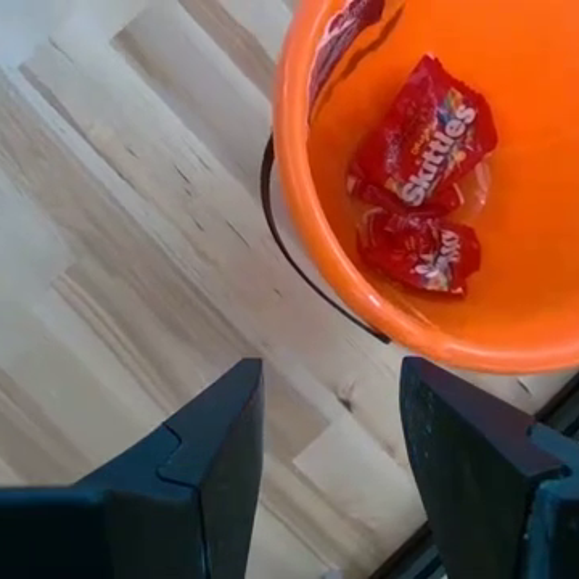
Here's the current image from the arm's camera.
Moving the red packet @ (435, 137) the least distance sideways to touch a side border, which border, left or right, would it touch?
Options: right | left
right
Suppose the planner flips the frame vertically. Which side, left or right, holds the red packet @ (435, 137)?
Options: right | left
right
